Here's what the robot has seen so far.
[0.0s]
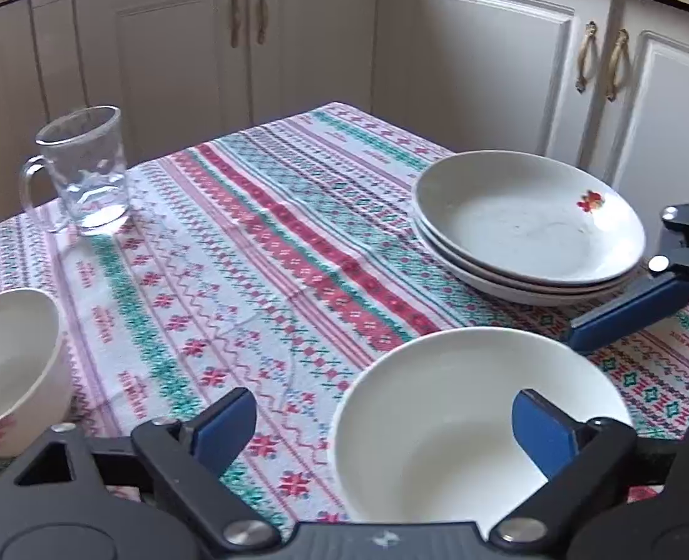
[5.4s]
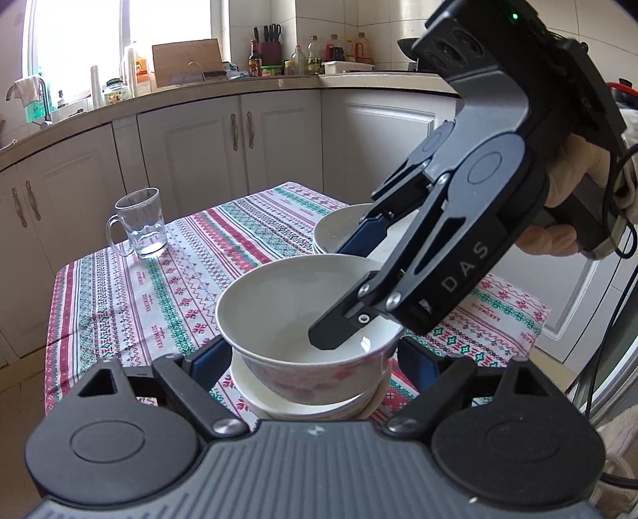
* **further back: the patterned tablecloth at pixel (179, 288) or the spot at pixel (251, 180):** The spot at pixel (251, 180)
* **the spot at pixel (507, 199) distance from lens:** 0.08 meters
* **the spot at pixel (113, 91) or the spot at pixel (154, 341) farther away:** The spot at pixel (113, 91)
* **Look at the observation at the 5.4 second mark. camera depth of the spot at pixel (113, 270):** 0.40 meters
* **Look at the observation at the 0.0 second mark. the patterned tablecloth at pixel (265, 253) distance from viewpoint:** 0.35 meters
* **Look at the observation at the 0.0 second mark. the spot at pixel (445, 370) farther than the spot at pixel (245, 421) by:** 0.06 meters
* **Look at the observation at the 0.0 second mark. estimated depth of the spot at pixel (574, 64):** 0.72 meters
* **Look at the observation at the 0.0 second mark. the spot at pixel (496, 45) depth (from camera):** 0.85 meters
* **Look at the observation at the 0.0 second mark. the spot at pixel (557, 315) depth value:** 0.29 meters
